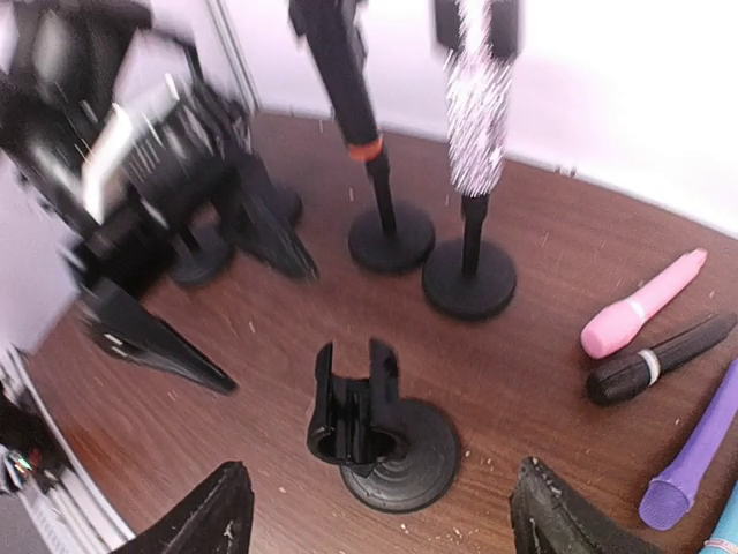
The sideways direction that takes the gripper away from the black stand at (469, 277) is left.
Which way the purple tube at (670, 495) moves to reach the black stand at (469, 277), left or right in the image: left.
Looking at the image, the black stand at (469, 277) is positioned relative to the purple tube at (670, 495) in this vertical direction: up.
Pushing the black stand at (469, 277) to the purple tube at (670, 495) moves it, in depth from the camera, closer
